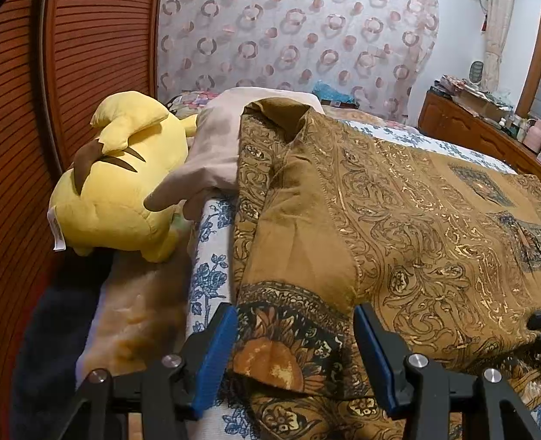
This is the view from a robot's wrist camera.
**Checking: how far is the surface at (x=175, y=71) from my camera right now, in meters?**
1.792 meters

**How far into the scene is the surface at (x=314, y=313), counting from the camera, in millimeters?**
127 millimeters

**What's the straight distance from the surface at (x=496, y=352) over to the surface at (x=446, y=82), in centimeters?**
235.1 centimeters

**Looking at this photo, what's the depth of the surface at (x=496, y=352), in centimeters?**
9.9 centimeters

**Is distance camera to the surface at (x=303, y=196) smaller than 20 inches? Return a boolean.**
true

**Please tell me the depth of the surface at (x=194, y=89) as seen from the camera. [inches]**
75.2 inches

